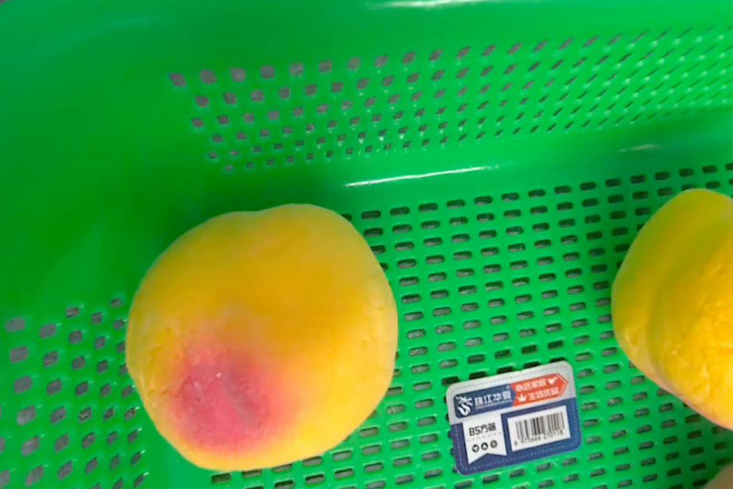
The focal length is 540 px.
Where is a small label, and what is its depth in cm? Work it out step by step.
Pixel: (511, 413)
Opposite edges: (450, 431), (576, 404)
Apparent size = sqrt((576 - 450)^2 + (431 - 404)^2) = 129 px
True size: about 5.4 cm
Distance from the camera = focal length * true size / apparent size = 540 * 5.4 / 129 = 22.6 cm
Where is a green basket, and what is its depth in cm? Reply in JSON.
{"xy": [489, 99], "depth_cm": 17.5}
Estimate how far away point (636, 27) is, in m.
0.145
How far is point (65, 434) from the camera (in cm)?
14.7
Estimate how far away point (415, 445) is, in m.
0.216
